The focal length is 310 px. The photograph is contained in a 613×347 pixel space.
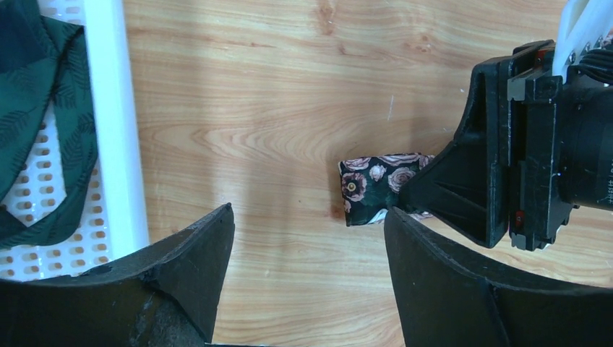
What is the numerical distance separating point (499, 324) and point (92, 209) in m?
0.266

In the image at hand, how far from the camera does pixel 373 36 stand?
27.6 centimetres

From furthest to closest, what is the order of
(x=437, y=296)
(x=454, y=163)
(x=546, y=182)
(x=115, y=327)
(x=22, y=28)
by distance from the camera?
(x=22, y=28) → (x=454, y=163) → (x=546, y=182) → (x=437, y=296) → (x=115, y=327)

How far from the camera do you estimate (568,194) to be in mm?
141

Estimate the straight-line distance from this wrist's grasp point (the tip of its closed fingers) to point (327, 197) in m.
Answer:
0.119

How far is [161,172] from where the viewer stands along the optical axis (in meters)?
0.252

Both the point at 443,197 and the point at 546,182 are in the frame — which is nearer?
the point at 546,182

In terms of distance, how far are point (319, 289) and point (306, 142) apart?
0.126 m

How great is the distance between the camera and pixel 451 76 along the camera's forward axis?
0.930 feet

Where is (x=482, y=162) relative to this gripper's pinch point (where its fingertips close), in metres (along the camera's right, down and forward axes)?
(0.096, -0.025, 0.023)

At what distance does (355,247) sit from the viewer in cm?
26.9

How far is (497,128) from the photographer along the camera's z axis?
0.146 meters

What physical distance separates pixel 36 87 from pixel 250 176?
0.538 feet

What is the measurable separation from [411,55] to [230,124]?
0.172 meters

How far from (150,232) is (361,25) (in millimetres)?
250

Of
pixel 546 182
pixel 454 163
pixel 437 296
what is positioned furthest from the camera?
pixel 454 163

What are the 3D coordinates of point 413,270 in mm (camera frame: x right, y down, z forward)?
(35, 32, 107)

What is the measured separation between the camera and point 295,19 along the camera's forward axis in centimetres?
26.8

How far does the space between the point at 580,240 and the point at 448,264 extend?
0.307 m

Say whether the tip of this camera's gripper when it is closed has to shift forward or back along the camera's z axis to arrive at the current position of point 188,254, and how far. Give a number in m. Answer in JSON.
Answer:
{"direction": "back", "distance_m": 0.058}

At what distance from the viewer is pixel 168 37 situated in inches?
10.05

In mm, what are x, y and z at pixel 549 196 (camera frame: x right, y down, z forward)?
(106, 9, 138)

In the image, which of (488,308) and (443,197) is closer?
(488,308)

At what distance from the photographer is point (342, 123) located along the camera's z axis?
0.888ft

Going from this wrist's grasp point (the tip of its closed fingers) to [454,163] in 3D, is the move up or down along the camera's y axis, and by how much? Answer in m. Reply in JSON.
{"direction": "up", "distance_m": 0.026}

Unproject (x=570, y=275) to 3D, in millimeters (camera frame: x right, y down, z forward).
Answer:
(245, 93, 292)
